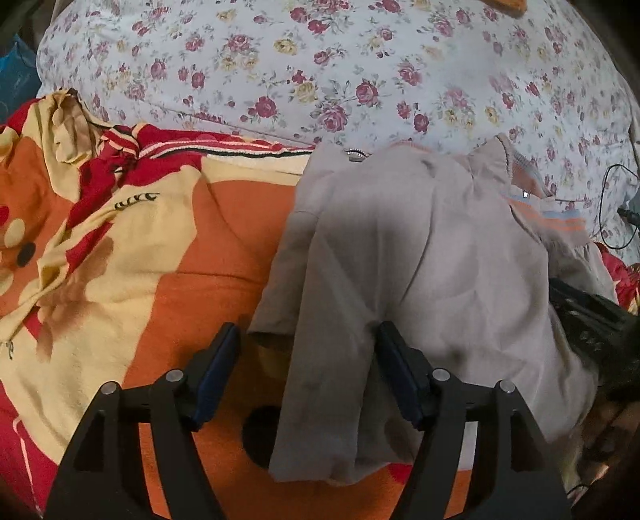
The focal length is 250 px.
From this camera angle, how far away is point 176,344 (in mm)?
118

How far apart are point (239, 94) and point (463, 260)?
26.6cm

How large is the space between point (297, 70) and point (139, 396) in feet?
0.958

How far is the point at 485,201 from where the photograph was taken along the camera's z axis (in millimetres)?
144

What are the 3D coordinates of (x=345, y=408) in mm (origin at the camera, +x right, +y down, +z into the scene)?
(14, 56, 82)

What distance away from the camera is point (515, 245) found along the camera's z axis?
0.129 metres

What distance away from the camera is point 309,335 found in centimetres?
9.4

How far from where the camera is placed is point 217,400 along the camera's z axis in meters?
0.076

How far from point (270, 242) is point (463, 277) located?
123 millimetres

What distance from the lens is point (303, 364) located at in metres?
0.089

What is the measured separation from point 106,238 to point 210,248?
9.2cm

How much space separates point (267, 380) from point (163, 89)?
0.331 metres

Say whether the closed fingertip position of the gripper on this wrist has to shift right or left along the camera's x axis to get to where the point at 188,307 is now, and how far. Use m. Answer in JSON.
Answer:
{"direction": "left", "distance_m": 0.070}

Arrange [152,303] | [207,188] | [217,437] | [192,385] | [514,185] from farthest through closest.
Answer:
1. [514,185]
2. [207,188]
3. [152,303]
4. [217,437]
5. [192,385]

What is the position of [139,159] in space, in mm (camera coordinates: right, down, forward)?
(-207, -125, 230)

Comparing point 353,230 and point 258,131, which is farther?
point 258,131

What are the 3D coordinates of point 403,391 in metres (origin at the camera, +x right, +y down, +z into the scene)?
(0.032, 0.045, 0.072)

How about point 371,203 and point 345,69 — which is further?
point 345,69

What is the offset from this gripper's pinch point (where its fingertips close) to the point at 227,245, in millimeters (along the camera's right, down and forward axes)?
(-54, -46, 28)

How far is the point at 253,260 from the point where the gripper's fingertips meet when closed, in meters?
0.056

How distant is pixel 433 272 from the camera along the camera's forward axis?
0.352 ft

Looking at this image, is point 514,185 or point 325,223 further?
point 514,185

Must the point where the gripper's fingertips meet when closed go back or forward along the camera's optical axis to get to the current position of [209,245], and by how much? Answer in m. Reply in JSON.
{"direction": "forward", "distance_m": 0.027}

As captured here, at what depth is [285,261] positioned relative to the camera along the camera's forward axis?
11.8 cm

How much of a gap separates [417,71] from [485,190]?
0.164 meters

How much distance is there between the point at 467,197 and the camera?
142 mm

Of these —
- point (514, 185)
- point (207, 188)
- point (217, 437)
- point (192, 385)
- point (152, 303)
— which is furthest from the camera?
point (514, 185)
